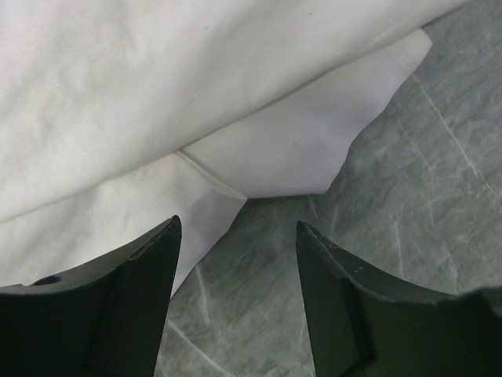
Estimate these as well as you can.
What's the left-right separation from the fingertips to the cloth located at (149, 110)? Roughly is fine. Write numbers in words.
Left by four centimetres.

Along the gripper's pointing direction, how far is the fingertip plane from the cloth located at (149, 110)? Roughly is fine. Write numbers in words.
Three centimetres.

